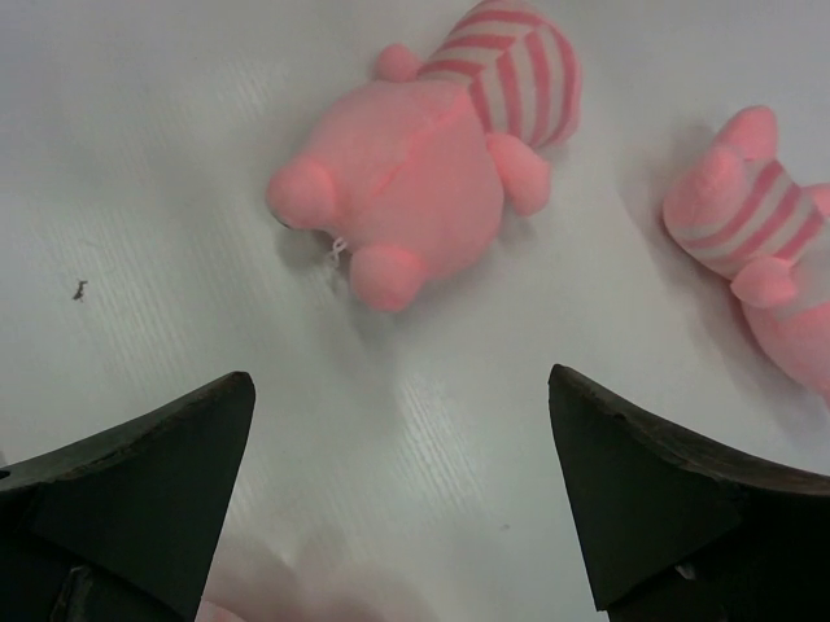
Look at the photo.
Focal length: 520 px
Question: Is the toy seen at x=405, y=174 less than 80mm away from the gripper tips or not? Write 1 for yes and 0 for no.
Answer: 0

